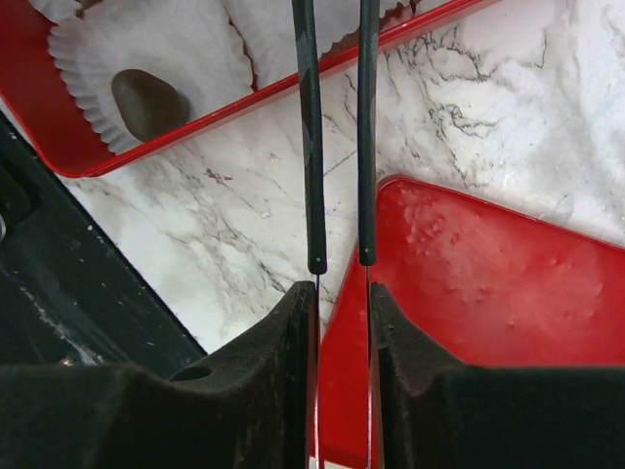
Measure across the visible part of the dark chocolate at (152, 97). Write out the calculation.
Physical size ≈ 2.8 cm
Edges: (120, 113), (174, 88)
Apparent size = √((174 − 120)² + (113 − 88)²) = 60 px
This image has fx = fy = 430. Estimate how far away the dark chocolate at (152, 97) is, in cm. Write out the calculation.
Depth = focal length × physical size ÷ apparent size = 430 × 2.8 ÷ 60 = 20.1 cm
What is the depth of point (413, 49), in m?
0.208
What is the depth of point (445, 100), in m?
0.216
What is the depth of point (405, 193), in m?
0.231
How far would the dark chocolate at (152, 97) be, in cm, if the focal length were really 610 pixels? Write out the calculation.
Depth = focal length × physical size ÷ apparent size = 610 × 2.8 ÷ 60 = 28.5 cm
